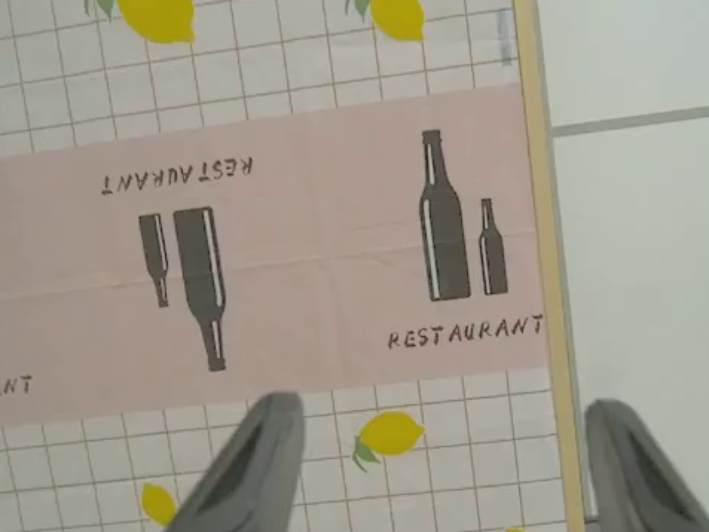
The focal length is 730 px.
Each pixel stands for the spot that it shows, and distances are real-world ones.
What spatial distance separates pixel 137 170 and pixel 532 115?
0.442m

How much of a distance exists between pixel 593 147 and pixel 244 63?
17.64 inches

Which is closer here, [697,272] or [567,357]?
[567,357]

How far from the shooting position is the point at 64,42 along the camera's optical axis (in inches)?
34.56

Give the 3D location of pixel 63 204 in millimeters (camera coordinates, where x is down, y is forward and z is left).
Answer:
(-68, 875, 329)

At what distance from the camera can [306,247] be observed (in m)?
0.830

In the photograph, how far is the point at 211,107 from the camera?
0.849 meters

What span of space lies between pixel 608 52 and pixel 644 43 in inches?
1.81

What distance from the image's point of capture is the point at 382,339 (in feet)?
2.669

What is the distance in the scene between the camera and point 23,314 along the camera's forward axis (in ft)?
2.899

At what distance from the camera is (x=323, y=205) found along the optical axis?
2.715 ft

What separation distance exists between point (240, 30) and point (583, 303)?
1.748ft

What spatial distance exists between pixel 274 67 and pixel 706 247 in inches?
22.96

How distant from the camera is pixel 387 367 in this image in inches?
31.96

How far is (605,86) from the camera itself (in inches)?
37.28

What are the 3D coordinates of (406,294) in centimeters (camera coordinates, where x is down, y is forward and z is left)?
(3.3, 81.0, -5.9)

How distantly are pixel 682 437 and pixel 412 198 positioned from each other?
49.5 cm

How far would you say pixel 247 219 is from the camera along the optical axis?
0.841 m

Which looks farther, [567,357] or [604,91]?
[604,91]

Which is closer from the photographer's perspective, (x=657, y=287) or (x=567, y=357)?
(x=567, y=357)

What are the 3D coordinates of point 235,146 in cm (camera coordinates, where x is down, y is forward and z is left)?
(-13.0, 84.4, 12.9)
